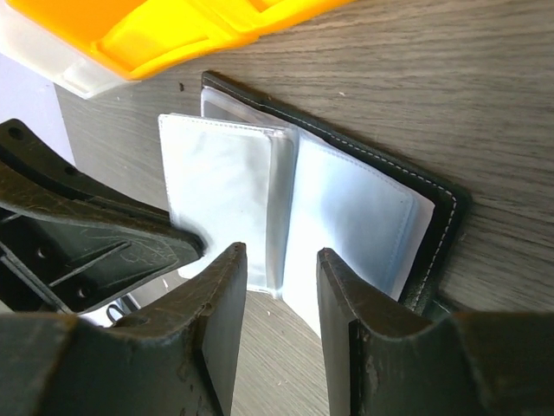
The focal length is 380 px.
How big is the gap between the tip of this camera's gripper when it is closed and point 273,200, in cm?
3.0

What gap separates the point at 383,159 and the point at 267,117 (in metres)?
0.064

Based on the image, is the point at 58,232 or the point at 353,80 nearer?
the point at 353,80

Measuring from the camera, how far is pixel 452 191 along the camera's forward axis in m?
0.114

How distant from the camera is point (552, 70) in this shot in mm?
86

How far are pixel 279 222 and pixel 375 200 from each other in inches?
2.19

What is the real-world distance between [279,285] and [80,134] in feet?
1.424

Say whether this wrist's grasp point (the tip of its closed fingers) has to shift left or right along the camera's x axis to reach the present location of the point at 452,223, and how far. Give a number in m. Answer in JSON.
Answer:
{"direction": "right", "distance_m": 0.054}

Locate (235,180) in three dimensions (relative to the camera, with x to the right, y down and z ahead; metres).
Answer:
(-0.019, -0.012, 0.171)

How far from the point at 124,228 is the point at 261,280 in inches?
2.91

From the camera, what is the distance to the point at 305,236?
0.563 feet

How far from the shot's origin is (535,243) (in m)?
0.100

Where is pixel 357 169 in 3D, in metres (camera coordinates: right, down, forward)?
(0.030, -0.014, 0.139)

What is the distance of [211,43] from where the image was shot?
0.445 feet

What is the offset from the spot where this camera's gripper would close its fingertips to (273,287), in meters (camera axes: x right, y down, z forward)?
(-0.004, 0.025, 0.051)

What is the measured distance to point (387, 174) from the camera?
0.131 m

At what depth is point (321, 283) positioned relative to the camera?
11.7 centimetres

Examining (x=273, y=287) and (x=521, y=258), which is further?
(x=273, y=287)

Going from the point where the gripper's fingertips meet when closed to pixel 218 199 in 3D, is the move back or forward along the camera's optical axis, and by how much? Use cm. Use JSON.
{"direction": "forward", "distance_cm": 2.9}

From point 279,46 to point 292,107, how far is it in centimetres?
2.6

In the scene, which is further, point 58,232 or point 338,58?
point 58,232

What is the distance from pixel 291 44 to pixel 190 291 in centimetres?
10.9

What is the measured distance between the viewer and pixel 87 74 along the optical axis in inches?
9.76

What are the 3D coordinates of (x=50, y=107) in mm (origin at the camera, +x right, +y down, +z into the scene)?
(-359, -159, 602)

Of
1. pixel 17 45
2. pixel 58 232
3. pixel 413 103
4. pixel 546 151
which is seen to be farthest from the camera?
pixel 17 45

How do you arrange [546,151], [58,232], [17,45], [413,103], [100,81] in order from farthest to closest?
[17,45] → [100,81] → [58,232] → [413,103] → [546,151]

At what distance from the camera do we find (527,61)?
0.090m
